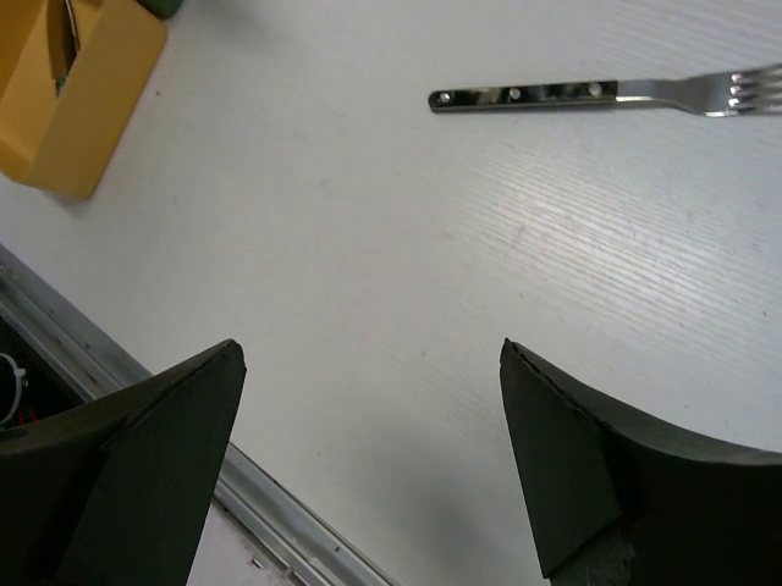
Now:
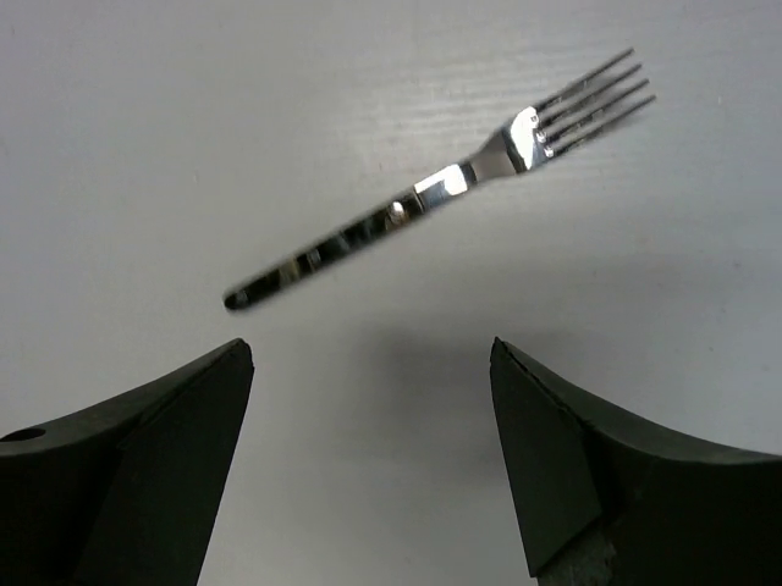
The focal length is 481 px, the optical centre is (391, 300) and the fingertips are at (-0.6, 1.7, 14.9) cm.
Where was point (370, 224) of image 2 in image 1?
[570, 89]
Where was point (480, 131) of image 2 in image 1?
[692, 68]
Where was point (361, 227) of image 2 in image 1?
[561, 88]
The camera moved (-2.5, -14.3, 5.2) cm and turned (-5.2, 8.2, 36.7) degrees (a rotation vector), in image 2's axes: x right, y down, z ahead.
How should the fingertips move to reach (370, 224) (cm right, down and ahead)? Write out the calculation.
In image 1: (570, 89)
Lens distortion: small
Corrected for the turn = (570, 89) rotated by (5.2, -8.2, -36.7) degrees = (329, -5)
Parallax in y = -5 − 224 = -229 px
Pixels from centre = -5 − 300 = -305 px
Depth = (focal length × move down − pixels from centre × move ahead) / parallax = (481 × (-14.3) − (-305) × 5.2) / (-229) = (-6878.3 − (-1586)) / (-229) = -5292.3 / (-229) = 23.1 cm
Right of the camera = (x − centre x) × depth / focal length = (370 − 391) × 23.1 / 481 = -1.0 cm
Down from the camera = (y − centre y) × depth / focal length = (224 − 300) × 23.1 / 481 = -3.6 cm
From the fingertips = (right, down, depth) − fingertips = (-1.0, -3.6, 23.1) − (-0.6, 1.7, 14.9) = (-0.4, -5.3, 8.2) cm
Would closing now pinch that exact spot? no
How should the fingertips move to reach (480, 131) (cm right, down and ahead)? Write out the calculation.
In image 1: (692, 68)
Lens distortion: small
Corrected for the turn = (692, 68) rotated by (5.2, -8.2, -36.7) degrees = (416, -89)
Parallax in y = -89 − 131 = -220 px
Pixels from centre = -89 − 300 = -389 px
Depth = (focal length × move down − pixels from centre × move ahead) / parallax = (481 × (-14.3) − (-389) × 5.2) / (-220) = (-6878.3 − (-2022.8)) / (-220) = -4855.5 / (-220) = 22.1 cm
Right of the camera = (x − centre x) × depth / focal length = (480 − 391) × 22.1 / 481 = 4.1 cm
Down from the camera = (y − centre y) × depth / focal length = (131 − 300) × 22.1 / 481 = -7.8 cm
From the fingertips = (right, down, depth) − fingertips = (4.1, -7.8, 22.1) − (-0.6, 1.7, 14.9) = (4.7, -9.5, 7.2) cm
Would closing now pinch that exact spot? no
